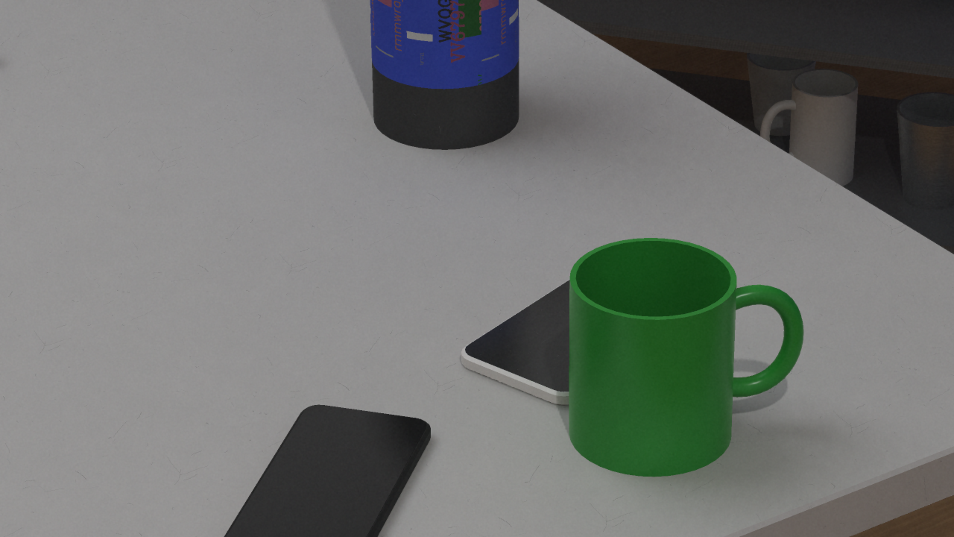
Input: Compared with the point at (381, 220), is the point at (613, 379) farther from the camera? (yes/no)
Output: no
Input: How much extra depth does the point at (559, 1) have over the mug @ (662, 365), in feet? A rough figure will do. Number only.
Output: 6
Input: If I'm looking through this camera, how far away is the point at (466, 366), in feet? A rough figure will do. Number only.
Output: 5
